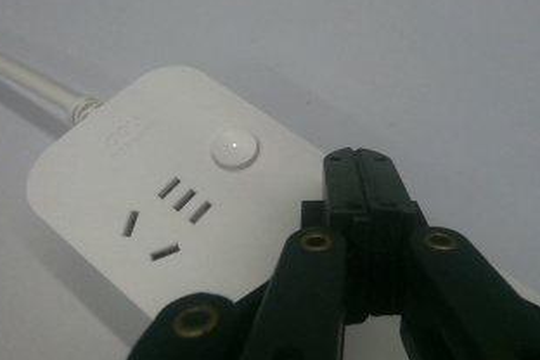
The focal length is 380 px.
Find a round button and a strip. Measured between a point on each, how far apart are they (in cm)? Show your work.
Round button: pixel (234, 147), depth ≈ 11.8 cm
Strip: pixel (146, 210), depth ≈ 10.8 cm
Offset in the image plane ≈ 2.9 cm
Depth offset = 11.8 − 10.8 = 1.0 cm
Distance = √(offset in the image plane² + depth offset²) = √(2.9² + 1.0²) = 3.1 cm
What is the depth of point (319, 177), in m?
0.116
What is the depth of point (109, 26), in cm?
18.2
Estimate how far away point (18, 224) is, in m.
0.134
